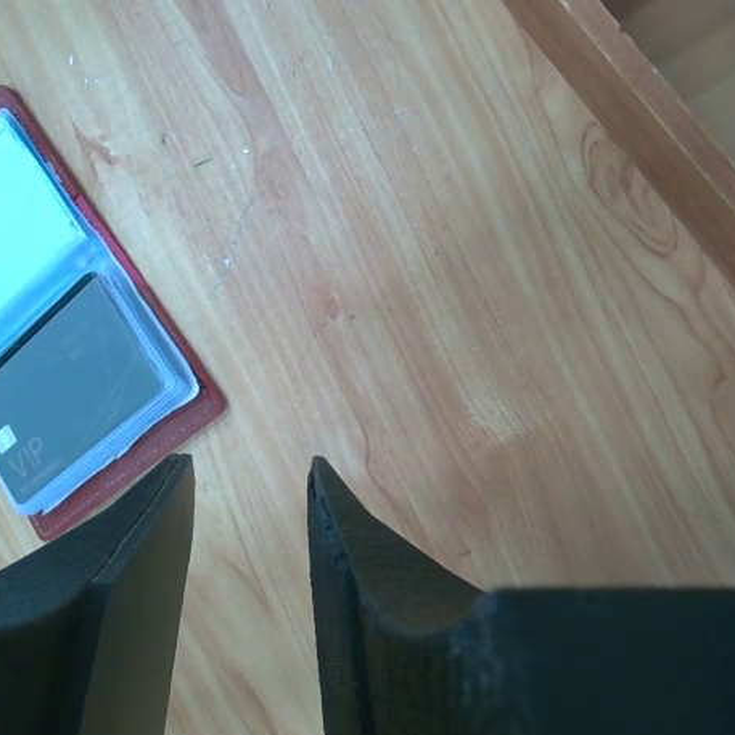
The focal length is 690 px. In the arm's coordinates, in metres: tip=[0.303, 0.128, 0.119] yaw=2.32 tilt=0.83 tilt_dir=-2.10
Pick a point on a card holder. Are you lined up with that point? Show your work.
Card holder: at (63, 357)
Going straight down, the gripper lands at: (341, 414)
Gap right in the picture ≈ -0.106 m
Gap up in the picture ≈ 0.018 m
Picture right, in the arm's axes = (cos(yaw), sin(yaw)) = (cos(2.32), sin(2.32)) = (-0.681, 0.732)
Picture up, in the arm's axes = (-sin(yaw), cos(yaw)) = (-0.732, -0.681)
Move = gap right × picture right + gap up × picture up = -0.106 × (-0.681, 0.732) + 0.018 × (-0.732, -0.681) = (0.059, -0.090) m
Target = tip + move = (0.303, 0.128) + (0.059, -0.090) = (0.362, 0.038) m
Length of the move = √(0.059² + (-0.090)²) = 0.108 m
Lined up (within 0.02 m)? 0.108 ≥ 0.02, so no
